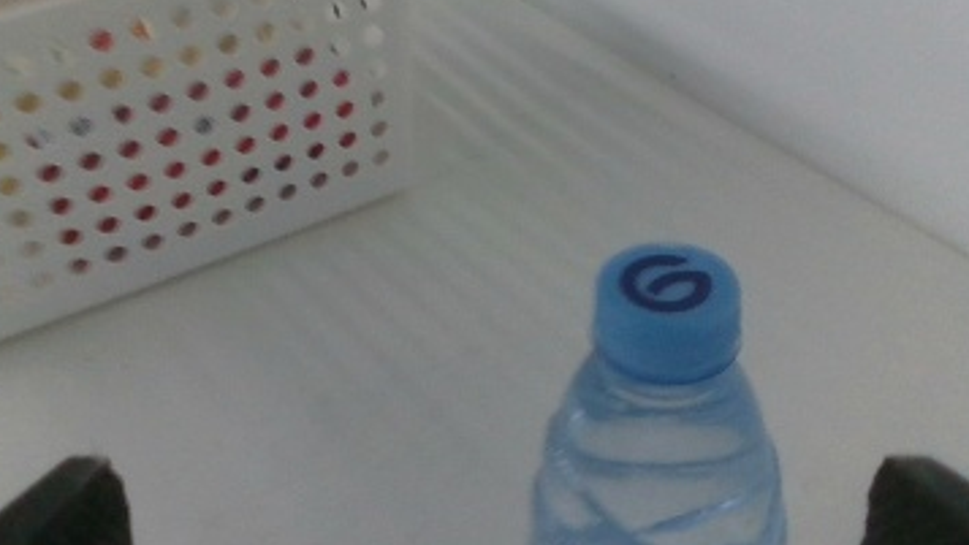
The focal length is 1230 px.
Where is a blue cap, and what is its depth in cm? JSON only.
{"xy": [669, 283], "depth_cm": 26.4}
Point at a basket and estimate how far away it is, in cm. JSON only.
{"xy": [52, 47], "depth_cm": 42.3}
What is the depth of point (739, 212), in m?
0.535
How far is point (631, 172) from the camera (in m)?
0.565
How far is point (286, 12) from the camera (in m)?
0.464
